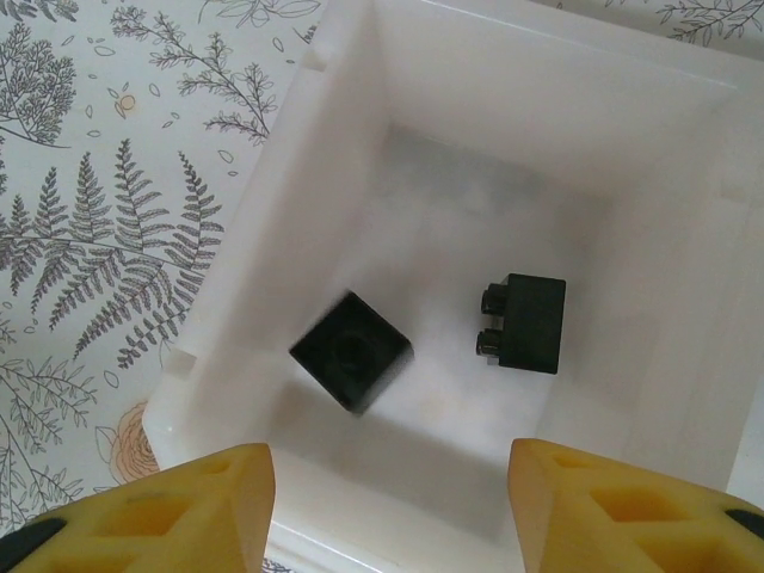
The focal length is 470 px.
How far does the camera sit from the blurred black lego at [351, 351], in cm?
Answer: 16.8 centimetres.
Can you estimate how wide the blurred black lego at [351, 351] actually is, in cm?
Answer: 3.6 centimetres.
